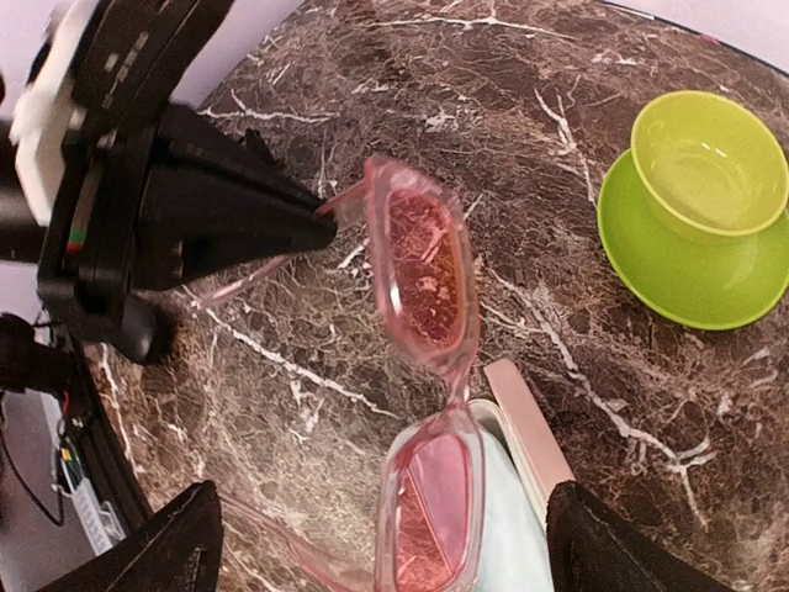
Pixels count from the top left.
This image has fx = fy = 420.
the green plate at pixel (724, 286) offset from gripper (L/R):
222 mm right.
the green plate at pixel (724, 286) depth along approach from the fingertips:
135 mm.
